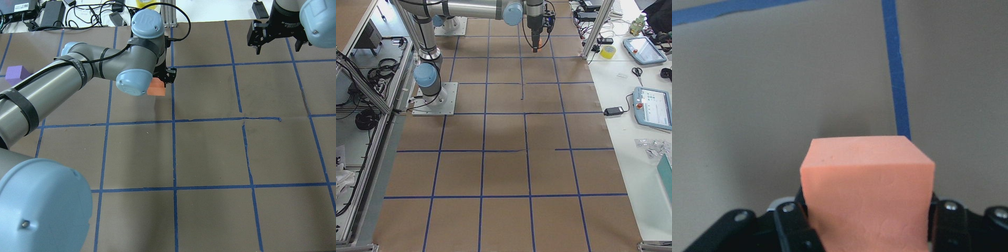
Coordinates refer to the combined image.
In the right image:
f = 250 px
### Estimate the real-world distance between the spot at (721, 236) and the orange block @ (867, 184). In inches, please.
About 2.6 in, straight-line.

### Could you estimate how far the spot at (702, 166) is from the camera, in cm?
20.0 cm, roughly.

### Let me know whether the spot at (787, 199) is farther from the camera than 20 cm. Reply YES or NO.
NO.

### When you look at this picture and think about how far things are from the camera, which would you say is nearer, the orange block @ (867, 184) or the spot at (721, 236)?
The spot at (721, 236) sits closer.

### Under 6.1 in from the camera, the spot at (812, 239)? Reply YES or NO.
YES.

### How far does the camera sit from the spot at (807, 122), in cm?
Depth: 19.3 cm.

